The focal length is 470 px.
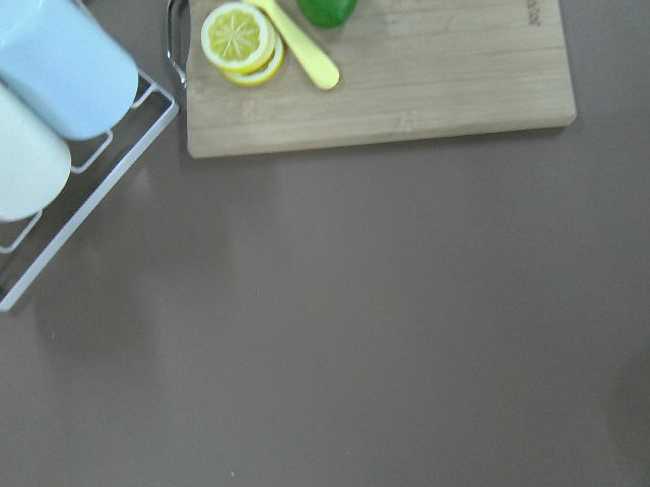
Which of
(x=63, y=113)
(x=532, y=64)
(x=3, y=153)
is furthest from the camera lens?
(x=532, y=64)

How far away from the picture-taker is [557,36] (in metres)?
0.401

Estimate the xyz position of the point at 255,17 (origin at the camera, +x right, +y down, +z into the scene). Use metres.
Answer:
(-0.058, -0.190, 0.393)

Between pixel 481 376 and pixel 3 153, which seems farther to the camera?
pixel 481 376

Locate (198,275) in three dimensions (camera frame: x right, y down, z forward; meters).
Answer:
(-0.106, 0.024, 0.395)

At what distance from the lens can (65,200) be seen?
407mm

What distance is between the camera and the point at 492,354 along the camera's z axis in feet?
1.239

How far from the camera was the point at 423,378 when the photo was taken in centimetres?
37.6

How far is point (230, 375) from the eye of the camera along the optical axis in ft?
1.249

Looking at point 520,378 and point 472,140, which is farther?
point 472,140

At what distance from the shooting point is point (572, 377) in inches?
14.68

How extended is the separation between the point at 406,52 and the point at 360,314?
0.739 feet

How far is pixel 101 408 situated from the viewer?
37.9 cm

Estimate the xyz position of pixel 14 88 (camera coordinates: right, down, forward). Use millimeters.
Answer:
(-192, -97, 290)

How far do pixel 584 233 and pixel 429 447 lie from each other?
0.216 metres

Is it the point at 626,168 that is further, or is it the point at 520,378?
the point at 626,168

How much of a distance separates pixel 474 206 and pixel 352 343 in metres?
0.154

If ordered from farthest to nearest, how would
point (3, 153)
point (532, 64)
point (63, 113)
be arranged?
point (532, 64), point (63, 113), point (3, 153)

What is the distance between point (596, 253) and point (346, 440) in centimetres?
25.4

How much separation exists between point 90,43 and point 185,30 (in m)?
0.151

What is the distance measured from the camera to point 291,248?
0.397m

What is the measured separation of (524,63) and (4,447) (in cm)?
53.1

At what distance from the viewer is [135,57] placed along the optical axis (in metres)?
0.430
